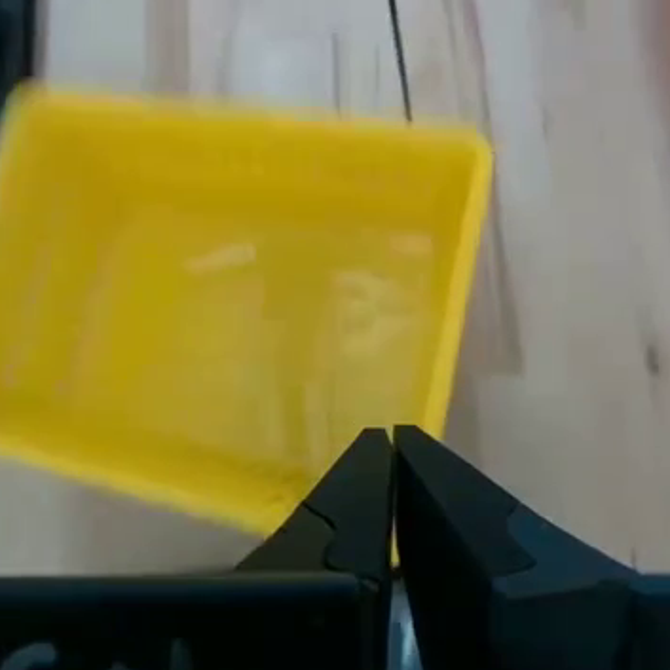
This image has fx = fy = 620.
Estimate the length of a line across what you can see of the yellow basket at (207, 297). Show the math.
Physical size ≈ 11.4 cm
Edges: (162, 502), (238, 110)
Size in the image = sqrt((238 - 162)^2 + (502 - 110)^2) = 399 px
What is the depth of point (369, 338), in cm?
22.1
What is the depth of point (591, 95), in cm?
27.9
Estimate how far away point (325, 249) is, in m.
0.229
